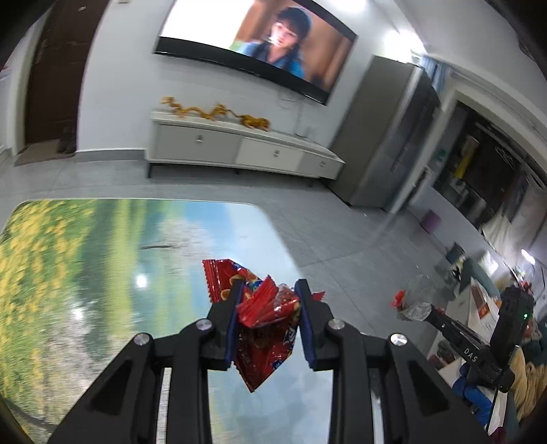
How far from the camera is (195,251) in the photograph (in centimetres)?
30.8

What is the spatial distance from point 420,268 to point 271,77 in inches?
86.40

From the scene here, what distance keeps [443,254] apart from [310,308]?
3586 millimetres

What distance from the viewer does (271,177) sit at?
1.881 meters

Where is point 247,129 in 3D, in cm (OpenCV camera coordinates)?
(-16.8, -72.2, 138.1)

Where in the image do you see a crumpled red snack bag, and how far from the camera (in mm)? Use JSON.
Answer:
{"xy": [263, 324], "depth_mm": 89}

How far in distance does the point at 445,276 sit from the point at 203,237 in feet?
9.182

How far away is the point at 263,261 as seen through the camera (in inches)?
13.74

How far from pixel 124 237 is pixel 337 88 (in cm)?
219.4

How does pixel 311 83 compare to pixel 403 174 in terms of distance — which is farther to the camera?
pixel 403 174

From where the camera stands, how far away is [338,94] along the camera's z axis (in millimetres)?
1725

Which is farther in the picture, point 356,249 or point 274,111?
point 274,111

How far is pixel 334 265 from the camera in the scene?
1204 millimetres

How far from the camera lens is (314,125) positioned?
6.192 ft

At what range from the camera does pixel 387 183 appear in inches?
85.32

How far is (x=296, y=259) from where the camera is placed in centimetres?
112.1

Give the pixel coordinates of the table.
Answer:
(85, 273)

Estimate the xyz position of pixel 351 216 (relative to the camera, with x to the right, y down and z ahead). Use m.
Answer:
(0.776, -0.130, 1.914)

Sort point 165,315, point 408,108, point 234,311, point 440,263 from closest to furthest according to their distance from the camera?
point 234,311, point 165,315, point 408,108, point 440,263
